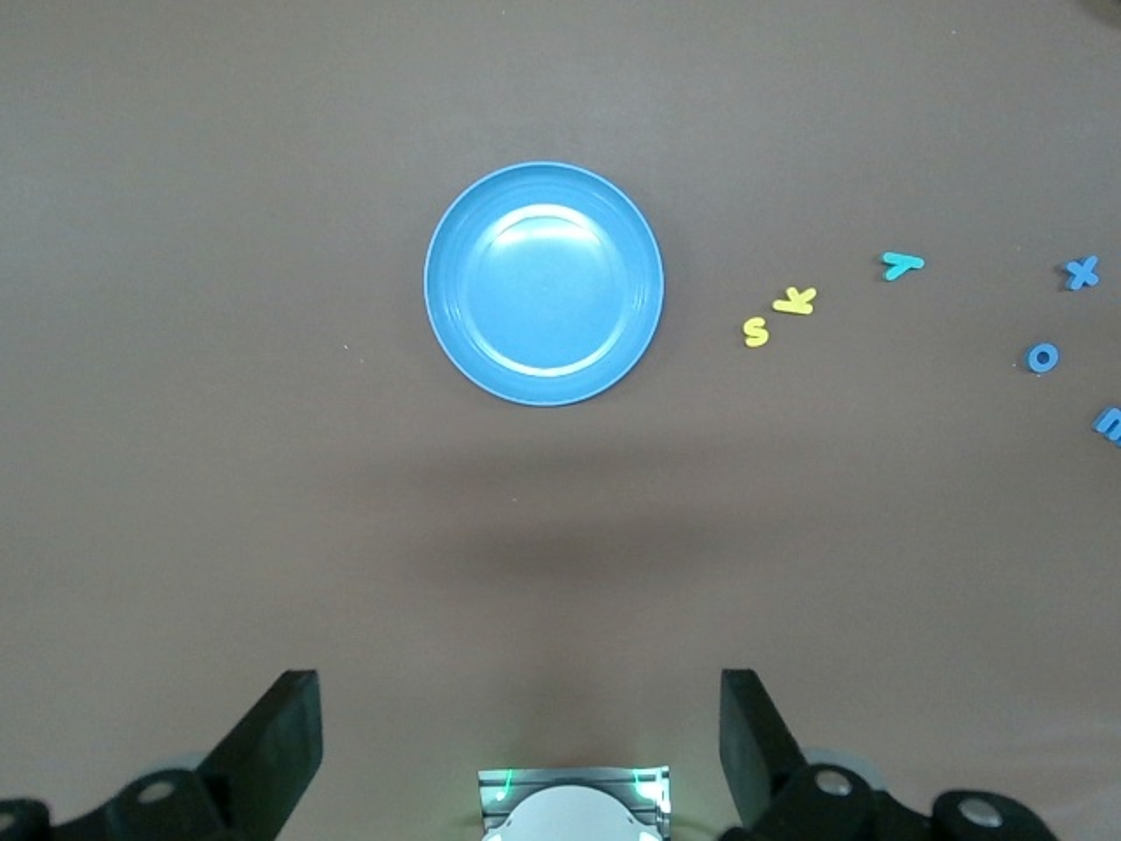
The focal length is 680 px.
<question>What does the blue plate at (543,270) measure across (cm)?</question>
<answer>19.6</answer>
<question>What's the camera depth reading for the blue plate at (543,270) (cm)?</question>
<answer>57.4</answer>
